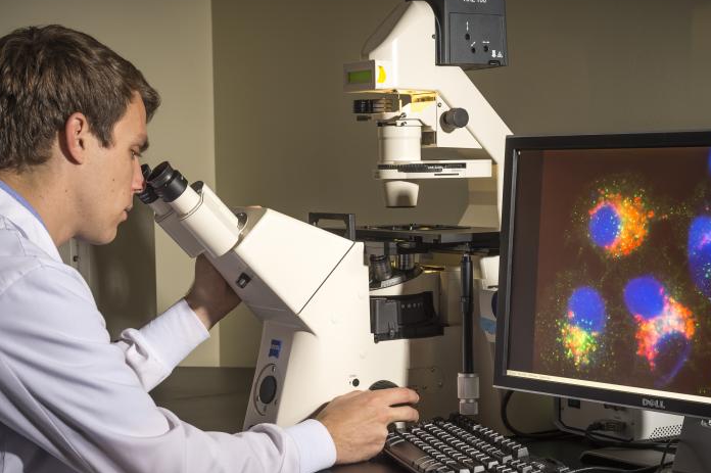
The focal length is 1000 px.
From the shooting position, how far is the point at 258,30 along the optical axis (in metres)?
3.08

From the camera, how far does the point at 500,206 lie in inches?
72.8

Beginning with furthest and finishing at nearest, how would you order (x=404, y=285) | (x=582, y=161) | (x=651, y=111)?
(x=651, y=111) > (x=404, y=285) > (x=582, y=161)

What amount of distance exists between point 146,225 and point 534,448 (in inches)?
59.5

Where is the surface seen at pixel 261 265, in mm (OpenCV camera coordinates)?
(-146, 44, 1540)

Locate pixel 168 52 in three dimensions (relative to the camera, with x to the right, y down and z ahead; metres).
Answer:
(-0.59, -0.58, 3.15)

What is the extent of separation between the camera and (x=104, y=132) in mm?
1382

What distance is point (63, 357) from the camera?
1.16m

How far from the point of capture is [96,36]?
9.73ft

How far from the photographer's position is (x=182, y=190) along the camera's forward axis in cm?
150

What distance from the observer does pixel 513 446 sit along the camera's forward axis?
1.39 meters

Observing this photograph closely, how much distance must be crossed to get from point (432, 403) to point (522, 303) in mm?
319

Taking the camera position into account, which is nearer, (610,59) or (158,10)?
(610,59)

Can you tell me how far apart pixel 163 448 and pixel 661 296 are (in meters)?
0.68

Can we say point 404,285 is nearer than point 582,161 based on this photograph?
No

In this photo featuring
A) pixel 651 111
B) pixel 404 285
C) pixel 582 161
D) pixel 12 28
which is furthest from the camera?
pixel 12 28

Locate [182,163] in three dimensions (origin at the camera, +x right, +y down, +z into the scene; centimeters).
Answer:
(-55, -23, 320)

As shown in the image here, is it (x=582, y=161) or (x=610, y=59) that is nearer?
(x=582, y=161)

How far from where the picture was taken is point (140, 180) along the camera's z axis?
4.85 ft

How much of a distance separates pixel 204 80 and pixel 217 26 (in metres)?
0.18

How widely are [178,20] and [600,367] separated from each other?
2173mm

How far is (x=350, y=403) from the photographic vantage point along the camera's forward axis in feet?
4.93

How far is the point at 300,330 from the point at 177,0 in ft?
6.13
